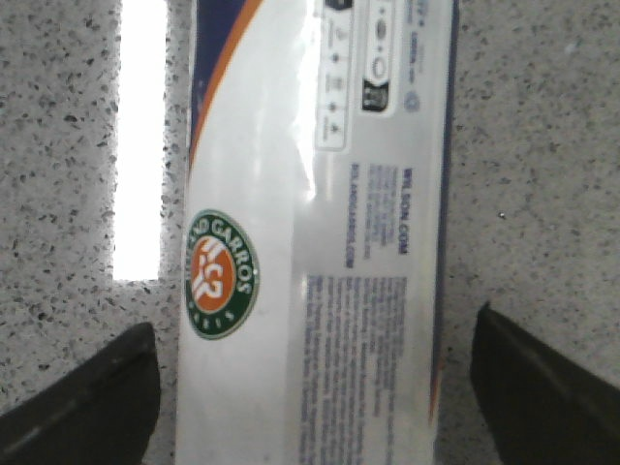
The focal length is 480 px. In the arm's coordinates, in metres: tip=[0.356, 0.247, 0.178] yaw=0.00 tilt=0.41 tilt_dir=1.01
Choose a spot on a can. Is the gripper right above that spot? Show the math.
Can: at (310, 193)
Going straight down, the gripper lands at: (319, 352)
Gap right in the image ≈ -0.005 m
Gap up in the image ≈ 0.038 m
Image right, in the arm's axes = (cos(yaw), sin(yaw)) = (cos(0.00), sin(0.00)) = (1.000, 0.000)
Image up, in the arm's axes = (-sin(yaw), cos(yaw)) = (0.000, 1.000)
Move = gap right · image right + gap up · image up = -0.005 · (1.000, 0.000) + 0.038 · (0.000, 1.000) = (-0.005, 0.038) m
Goal = tip + move = (0.356, 0.247) + (-0.005, 0.038) = (0.351, 0.285) m
Distance to move = √((-0.005)² + 0.038²) = 0.038 m
Lined up (within 0.02 m)? 0.038 ≥ 0.02, so no
